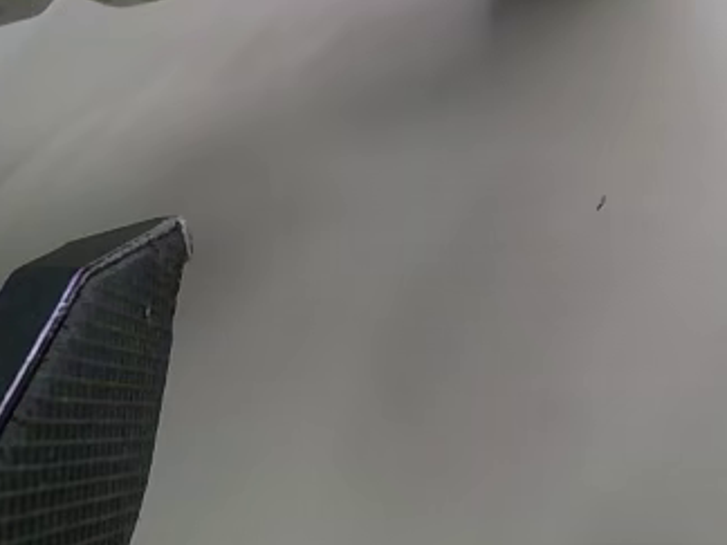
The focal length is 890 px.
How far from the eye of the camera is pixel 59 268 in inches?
3.22

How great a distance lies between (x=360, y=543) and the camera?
0.467 ft

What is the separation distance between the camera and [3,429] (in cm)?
6.4

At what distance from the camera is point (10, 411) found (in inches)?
2.56

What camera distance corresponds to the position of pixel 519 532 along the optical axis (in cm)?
13.0

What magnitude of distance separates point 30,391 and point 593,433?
8.9cm

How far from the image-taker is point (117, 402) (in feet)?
0.260

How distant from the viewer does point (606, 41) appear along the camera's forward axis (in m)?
0.179

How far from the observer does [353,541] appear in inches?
5.64

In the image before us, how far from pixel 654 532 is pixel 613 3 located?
0.380ft

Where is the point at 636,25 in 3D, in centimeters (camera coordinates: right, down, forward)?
(5.7, -5.1, 17.7)

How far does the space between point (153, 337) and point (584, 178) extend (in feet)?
0.323

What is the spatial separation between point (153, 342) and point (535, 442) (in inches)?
2.75

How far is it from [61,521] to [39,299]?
18 mm

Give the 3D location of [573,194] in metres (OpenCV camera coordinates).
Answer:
(0.039, -0.014, 0.161)

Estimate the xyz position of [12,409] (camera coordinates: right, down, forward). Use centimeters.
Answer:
(-2.5, 1.0, 6.5)

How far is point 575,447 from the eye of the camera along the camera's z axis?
5.22 inches
